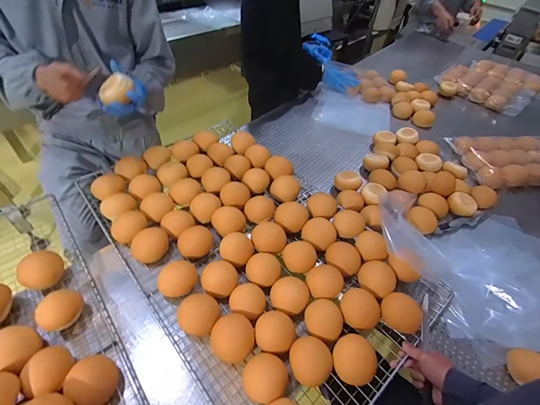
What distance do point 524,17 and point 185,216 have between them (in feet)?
7.00

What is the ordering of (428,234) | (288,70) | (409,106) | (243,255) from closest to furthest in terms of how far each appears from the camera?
(243,255) → (428,234) → (409,106) → (288,70)

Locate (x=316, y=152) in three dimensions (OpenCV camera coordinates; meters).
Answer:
(0.161, -0.176, 1.017)

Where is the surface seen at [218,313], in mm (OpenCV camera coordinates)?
(-103, 222, 586)

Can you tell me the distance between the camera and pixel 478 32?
76.66 inches

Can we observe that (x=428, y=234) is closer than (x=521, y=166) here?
Yes

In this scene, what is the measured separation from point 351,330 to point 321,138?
701mm

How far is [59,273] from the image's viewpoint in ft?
2.05

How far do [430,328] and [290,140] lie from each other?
2.326 ft

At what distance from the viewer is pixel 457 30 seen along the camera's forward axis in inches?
77.38

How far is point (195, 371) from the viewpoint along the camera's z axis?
52.8cm

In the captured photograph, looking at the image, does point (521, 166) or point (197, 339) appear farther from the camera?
point (521, 166)

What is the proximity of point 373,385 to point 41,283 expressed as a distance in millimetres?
681

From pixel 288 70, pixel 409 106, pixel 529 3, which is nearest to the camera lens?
pixel 409 106

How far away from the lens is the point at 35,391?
452 millimetres

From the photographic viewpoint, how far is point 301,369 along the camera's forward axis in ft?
1.66

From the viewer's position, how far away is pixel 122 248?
69.1 cm

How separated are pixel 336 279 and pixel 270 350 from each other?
0.659 feet

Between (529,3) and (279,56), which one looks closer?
(279,56)

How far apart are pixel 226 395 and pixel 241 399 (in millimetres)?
26

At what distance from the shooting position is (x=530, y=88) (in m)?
1.32

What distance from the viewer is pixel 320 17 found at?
1825 mm

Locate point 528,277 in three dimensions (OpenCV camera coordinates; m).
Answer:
(0.616, 0.178, 0.695)
